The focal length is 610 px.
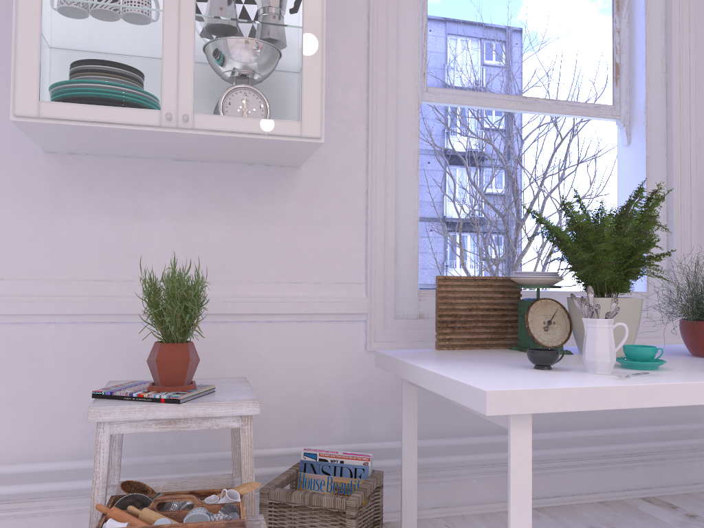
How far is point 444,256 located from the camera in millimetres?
5893

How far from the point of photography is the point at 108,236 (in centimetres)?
197

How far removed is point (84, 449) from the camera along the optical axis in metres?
1.94

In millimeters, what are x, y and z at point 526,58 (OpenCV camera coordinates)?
(732, -862, 2562)

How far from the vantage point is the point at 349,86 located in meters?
2.20

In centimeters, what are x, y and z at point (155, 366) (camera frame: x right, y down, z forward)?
(-49, 25, 152)

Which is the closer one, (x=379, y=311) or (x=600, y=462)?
(x=379, y=311)

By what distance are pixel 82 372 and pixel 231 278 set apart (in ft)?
1.82

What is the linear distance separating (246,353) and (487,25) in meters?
1.64

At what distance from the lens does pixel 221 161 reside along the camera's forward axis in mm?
2058

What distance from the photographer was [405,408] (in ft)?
6.16

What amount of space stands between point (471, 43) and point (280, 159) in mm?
1032

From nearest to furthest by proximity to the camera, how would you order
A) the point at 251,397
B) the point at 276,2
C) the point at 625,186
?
the point at 251,397
the point at 276,2
the point at 625,186

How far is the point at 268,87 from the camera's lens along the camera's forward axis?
173 centimetres

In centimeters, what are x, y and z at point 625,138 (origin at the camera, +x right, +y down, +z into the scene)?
(120, -55, 268)

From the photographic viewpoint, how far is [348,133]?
2.20m

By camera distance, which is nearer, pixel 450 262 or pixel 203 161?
pixel 203 161

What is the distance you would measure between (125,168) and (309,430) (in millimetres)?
1079

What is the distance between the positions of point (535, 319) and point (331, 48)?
46.6 inches

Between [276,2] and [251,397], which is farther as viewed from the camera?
[276,2]

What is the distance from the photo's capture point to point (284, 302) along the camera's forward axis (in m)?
2.10

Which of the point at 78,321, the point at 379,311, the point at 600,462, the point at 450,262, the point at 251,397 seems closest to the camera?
the point at 251,397

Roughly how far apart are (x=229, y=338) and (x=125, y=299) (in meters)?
0.36
